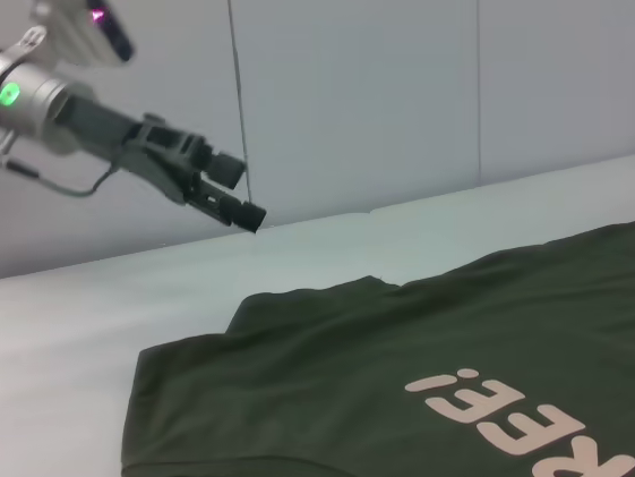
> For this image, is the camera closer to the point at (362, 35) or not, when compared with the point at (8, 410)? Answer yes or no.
No.
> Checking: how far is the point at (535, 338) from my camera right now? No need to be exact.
~49 cm.
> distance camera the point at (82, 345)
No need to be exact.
~56 cm.
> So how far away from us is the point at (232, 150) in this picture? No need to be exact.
~89 cm.
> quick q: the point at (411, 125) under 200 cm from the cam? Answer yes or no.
Yes.
